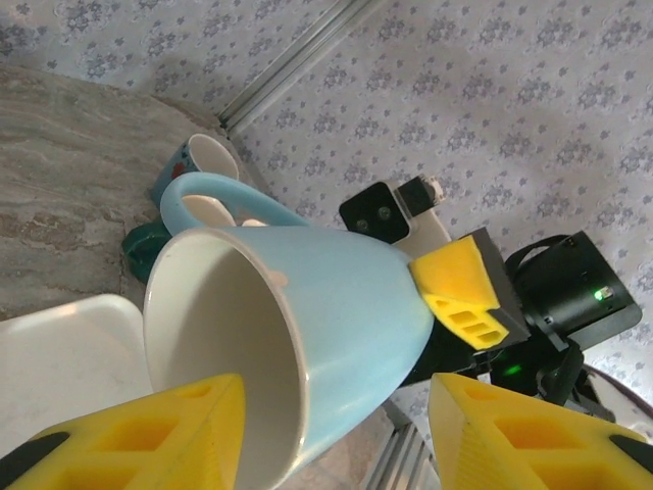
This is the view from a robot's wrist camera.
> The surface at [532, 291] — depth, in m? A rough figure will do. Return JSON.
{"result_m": 0.27}
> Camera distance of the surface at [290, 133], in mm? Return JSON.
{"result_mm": 818}
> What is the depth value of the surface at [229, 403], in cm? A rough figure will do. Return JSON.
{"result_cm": 8}
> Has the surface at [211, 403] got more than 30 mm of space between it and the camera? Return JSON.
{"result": true}
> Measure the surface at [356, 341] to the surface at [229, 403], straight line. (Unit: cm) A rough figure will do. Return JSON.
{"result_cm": 5}
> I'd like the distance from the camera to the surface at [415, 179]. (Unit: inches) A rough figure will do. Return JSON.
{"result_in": 10}
